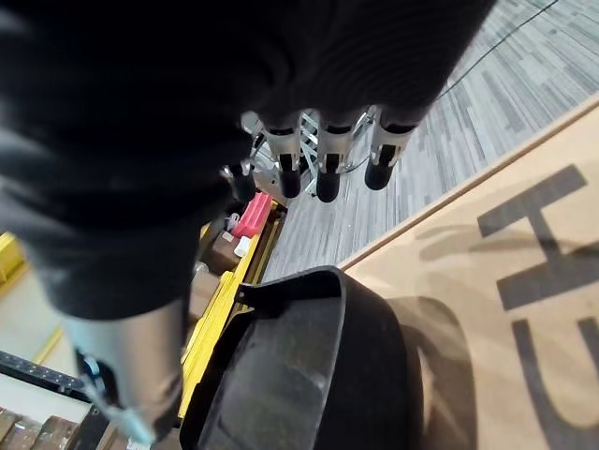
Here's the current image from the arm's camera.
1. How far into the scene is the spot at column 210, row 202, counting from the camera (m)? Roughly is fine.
0.07
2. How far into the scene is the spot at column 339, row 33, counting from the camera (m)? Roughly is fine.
0.07
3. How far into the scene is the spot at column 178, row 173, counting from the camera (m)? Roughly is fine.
0.06
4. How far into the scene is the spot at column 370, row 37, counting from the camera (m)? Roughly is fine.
0.07
